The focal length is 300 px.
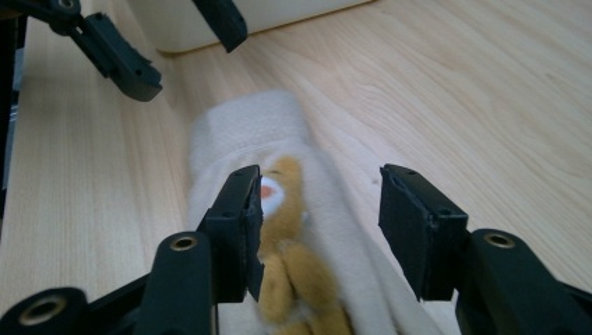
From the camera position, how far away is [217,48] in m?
0.288

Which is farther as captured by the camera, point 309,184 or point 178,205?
point 178,205

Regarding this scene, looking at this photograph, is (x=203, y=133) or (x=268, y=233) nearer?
(x=268, y=233)

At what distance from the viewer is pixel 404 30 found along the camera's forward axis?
0.953 feet

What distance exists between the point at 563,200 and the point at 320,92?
17.8cm

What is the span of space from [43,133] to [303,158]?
21.8 cm

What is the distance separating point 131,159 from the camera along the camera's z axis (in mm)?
219

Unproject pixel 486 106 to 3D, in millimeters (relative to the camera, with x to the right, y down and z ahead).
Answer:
(148, -48, 233)

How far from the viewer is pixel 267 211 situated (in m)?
0.126

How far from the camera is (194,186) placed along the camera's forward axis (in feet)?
0.549

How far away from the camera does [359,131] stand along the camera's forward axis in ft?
0.733

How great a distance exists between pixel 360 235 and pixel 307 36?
0.214 metres

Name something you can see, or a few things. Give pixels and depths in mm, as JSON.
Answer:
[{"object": "cloth", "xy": [245, 131], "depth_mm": 170}]

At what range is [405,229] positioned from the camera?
0.083 meters

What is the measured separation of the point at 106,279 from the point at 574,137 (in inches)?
12.65

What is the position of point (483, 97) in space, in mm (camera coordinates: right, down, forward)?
(150, -57, 238)

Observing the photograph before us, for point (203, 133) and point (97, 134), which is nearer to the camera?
point (203, 133)

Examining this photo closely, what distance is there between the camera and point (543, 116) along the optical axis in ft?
0.740
